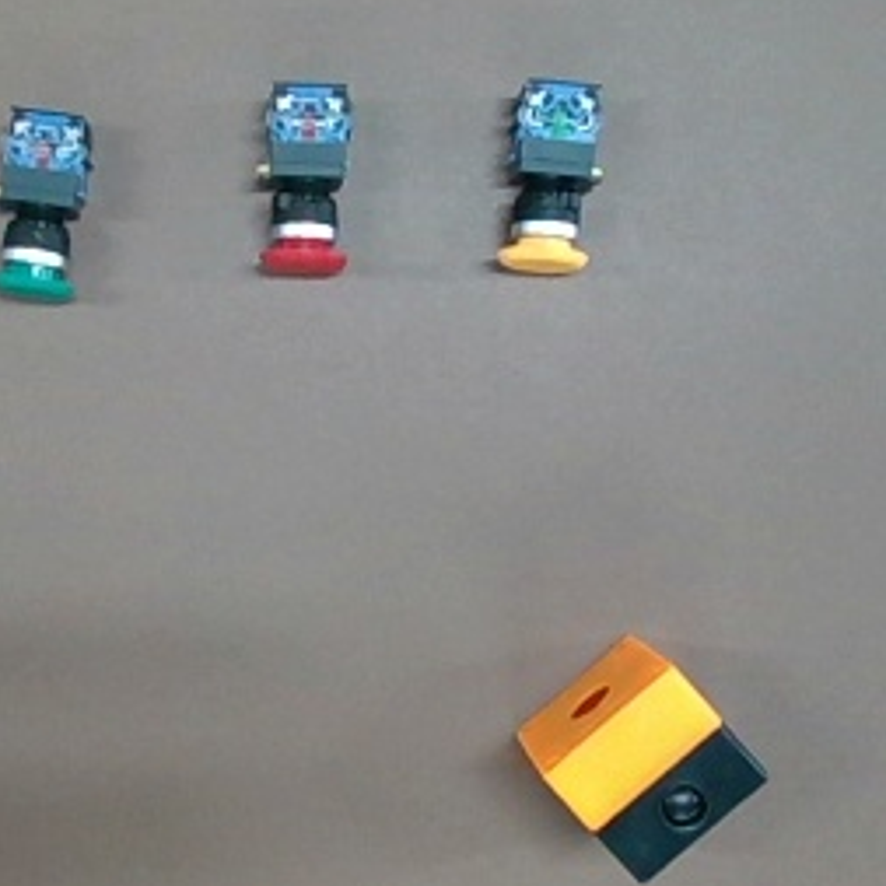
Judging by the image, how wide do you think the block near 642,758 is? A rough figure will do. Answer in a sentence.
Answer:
I'd put it at 7 centimeters.
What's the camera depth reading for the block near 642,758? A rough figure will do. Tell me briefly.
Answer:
Estimated at 56 centimeters.
